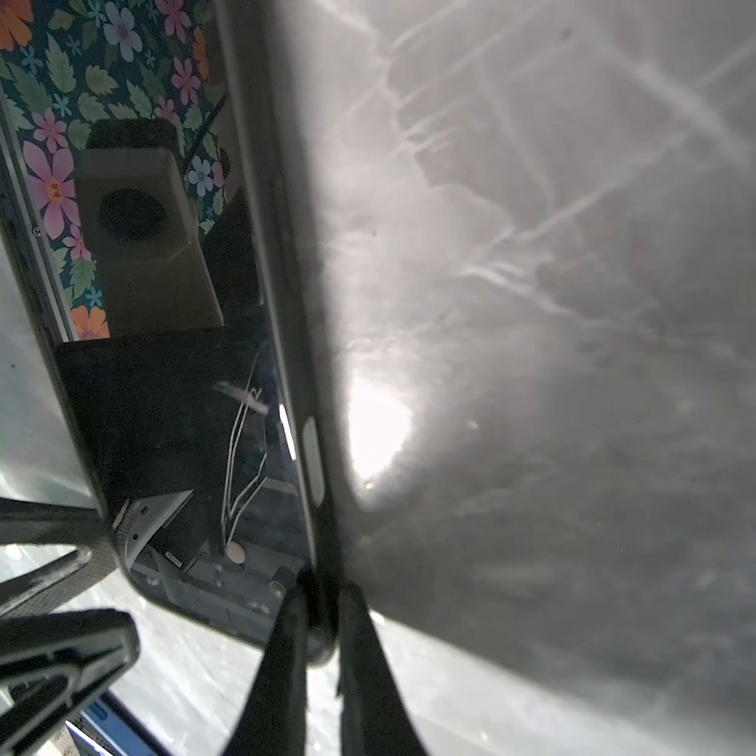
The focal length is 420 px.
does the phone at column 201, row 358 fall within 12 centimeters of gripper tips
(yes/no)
Yes.
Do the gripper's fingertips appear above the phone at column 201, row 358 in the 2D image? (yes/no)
No.
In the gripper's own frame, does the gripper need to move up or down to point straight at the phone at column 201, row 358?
Up.
